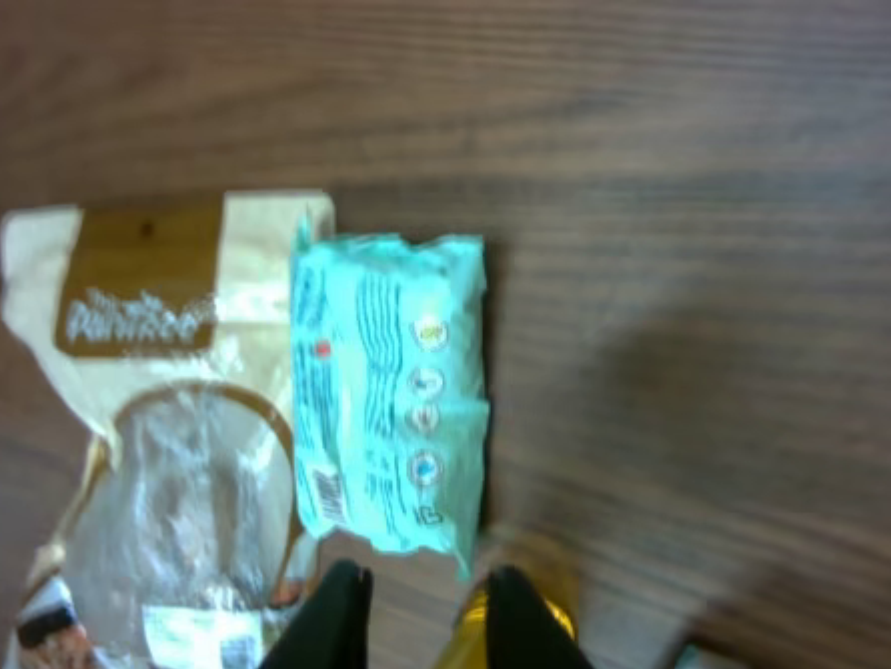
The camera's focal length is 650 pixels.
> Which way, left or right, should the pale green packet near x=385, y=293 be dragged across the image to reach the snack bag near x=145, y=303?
left
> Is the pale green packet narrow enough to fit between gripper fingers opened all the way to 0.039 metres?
no
